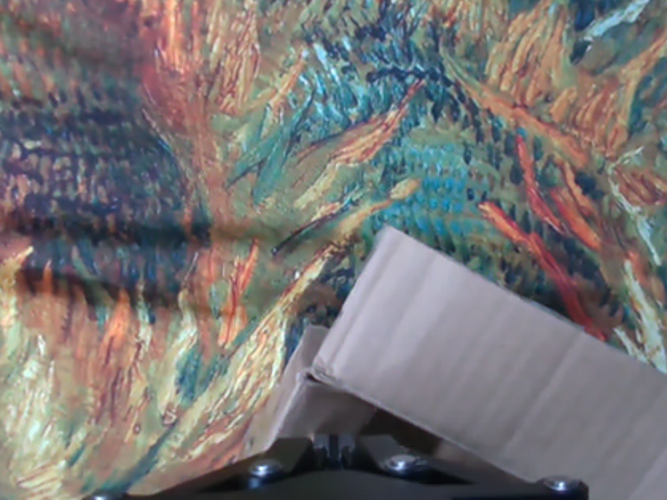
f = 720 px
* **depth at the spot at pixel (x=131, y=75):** 363 mm.
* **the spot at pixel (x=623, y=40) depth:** 371 mm.
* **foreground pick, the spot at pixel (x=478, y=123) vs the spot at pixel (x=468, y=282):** The spot at pixel (x=468, y=282).
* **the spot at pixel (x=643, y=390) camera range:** 224 mm.
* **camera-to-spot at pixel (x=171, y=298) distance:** 368 mm.
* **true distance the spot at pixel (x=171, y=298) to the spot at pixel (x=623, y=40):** 268 mm.
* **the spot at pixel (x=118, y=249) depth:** 362 mm.
